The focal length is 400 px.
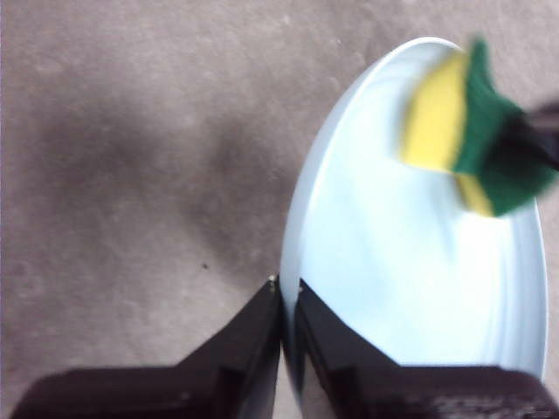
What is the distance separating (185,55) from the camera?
0.258 m

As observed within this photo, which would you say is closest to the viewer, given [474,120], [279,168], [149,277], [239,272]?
[474,120]

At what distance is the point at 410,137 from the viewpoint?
184 mm

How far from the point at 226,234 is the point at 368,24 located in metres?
0.217

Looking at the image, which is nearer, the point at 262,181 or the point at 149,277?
the point at 149,277

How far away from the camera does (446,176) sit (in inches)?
8.09

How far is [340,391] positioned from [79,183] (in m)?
0.201

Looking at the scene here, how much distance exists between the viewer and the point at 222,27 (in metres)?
0.274

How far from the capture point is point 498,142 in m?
0.203

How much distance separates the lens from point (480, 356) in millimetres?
215

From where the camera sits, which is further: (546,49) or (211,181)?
(546,49)

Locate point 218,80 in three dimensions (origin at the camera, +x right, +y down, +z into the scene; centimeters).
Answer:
(-4.5, -8.6, 26.5)

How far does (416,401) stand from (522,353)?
0.709 ft

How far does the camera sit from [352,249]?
0.160 meters

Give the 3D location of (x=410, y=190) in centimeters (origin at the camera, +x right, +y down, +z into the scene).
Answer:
(5.8, -0.9, 18.7)

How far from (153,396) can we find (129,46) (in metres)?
0.242

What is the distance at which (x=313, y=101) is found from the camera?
0.957 feet

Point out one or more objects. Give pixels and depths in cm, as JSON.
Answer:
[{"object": "plate", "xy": [393, 289], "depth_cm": 17.8}]
